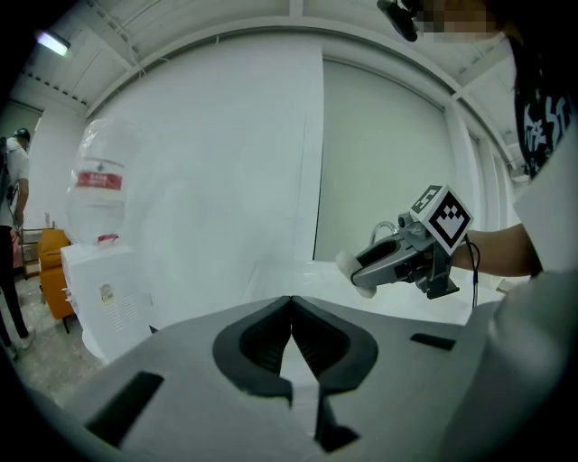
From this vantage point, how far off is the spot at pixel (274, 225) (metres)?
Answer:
0.624m
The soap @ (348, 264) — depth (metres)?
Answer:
0.199m
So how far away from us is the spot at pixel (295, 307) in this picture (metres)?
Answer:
0.096m
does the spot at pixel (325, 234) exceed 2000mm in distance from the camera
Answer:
no
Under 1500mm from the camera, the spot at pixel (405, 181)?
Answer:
yes
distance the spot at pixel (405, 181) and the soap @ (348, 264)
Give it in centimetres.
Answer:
98.8cm
